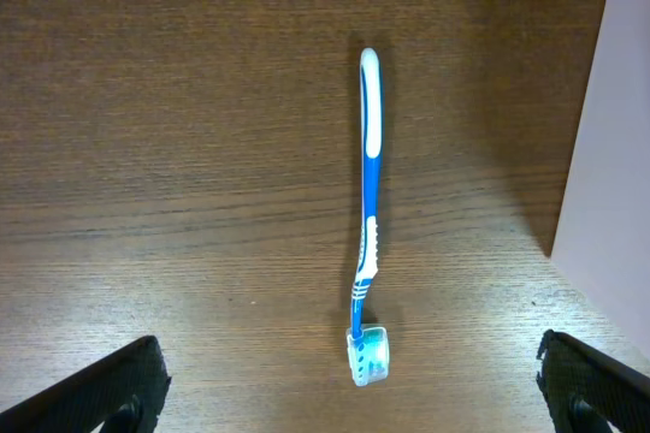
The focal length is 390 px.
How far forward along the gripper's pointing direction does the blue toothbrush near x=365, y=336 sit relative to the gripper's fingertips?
107 mm

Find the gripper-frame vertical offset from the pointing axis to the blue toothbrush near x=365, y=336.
94 mm down

